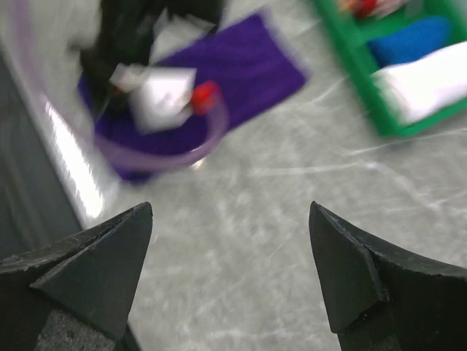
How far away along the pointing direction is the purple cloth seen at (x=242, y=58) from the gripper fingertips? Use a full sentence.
For the fingertips to be even with the purple cloth seen at (x=242, y=58), the arm must advance 349 mm.
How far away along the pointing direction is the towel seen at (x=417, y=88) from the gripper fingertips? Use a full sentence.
For the fingertips to be even with the towel seen at (x=417, y=88), the arm must advance 294 mm.
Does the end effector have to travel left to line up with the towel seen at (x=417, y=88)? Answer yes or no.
No.
